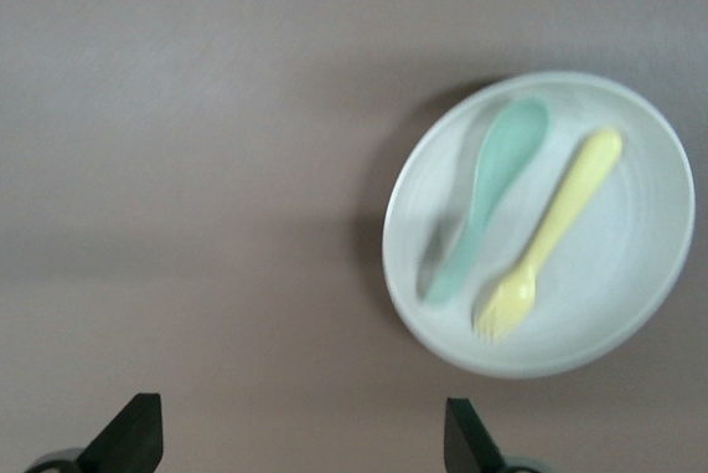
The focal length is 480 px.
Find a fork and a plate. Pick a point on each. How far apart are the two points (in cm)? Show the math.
Fork: at (511, 299), depth ≈ 33.6 cm
Plate: at (610, 273), depth ≈ 33.9 cm
Gap in the image plane ≈ 7.4 cm
Depth gap = 33.9 - 33.6 = 0.3 cm
Distance = sqrt(gap in the image plane^2 + depth gap^2) = sqrt(7.4^2 + 0.3^2) = 7.4 cm
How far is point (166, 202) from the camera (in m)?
0.32
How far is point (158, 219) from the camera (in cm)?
32.1
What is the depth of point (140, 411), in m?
0.14
